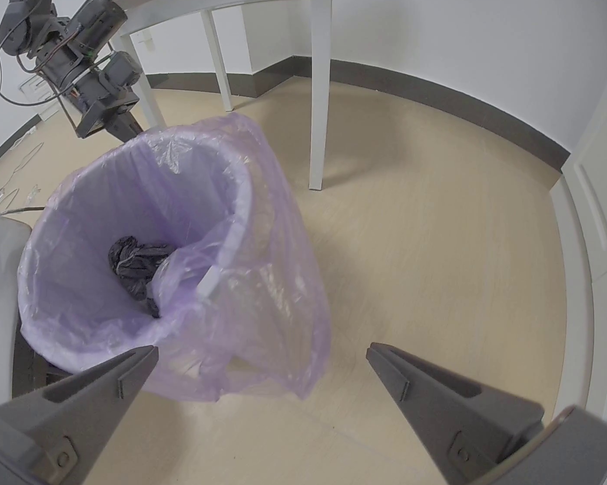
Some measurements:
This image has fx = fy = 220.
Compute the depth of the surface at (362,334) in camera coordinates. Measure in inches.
12.8in, roughly.
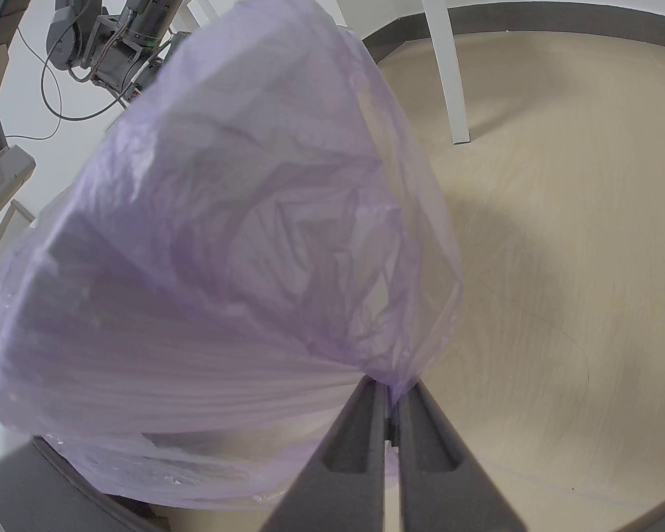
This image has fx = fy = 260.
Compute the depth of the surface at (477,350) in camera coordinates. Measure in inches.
7.8in, roughly.
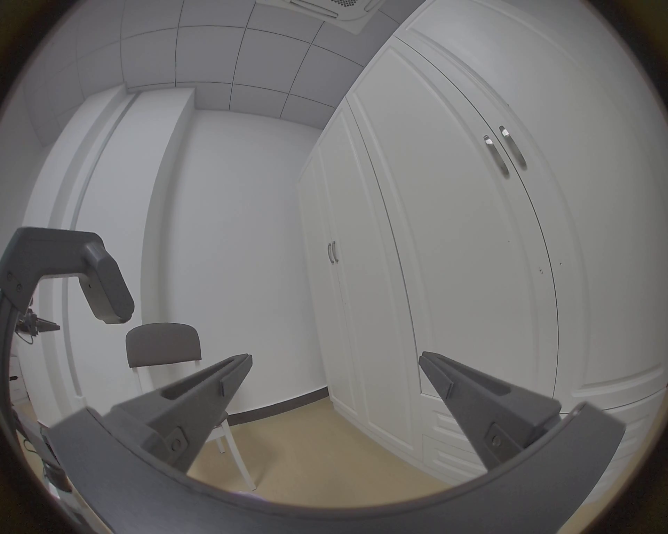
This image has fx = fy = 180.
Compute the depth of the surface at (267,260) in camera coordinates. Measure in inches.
52.7in, roughly.
